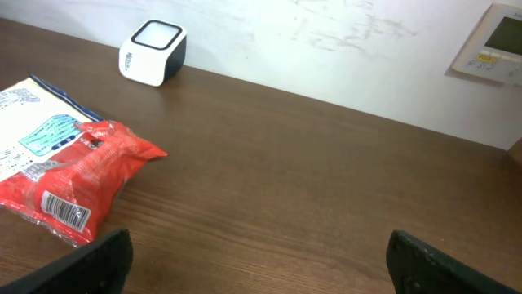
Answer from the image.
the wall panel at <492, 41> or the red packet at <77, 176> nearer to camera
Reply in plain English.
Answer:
In the comparison between the wall panel at <492, 41> and the red packet at <77, 176>, the closer to the camera is the red packet.
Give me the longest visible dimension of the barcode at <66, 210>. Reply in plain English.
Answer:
The longest visible dimension of the barcode at <66, 210> is 42 mm.
